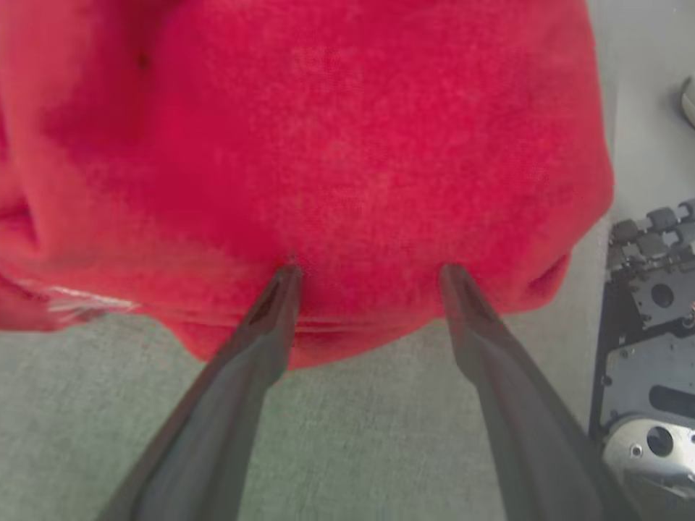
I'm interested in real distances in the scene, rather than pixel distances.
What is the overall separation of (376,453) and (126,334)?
0.275 feet

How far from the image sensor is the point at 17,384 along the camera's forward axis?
0.349ft

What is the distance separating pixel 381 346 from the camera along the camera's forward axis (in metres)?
0.120

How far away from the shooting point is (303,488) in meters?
0.110

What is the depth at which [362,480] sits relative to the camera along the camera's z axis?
0.112 meters

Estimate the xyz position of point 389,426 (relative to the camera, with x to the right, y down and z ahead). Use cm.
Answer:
(1.4, 5.5, 11.7)

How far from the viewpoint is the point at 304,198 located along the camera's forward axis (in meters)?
0.109

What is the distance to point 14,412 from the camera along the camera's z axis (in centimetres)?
10.5

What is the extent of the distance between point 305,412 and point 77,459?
64 mm

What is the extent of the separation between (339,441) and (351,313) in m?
0.041

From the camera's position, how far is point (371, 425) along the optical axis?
0.380 feet

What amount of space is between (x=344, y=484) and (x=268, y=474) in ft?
0.077

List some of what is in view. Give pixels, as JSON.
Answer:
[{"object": "red cloth", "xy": [329, 145]}]

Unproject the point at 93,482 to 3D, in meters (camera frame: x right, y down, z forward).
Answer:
(-0.071, 0.062, 0.104)

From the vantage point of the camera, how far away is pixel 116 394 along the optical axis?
107 mm
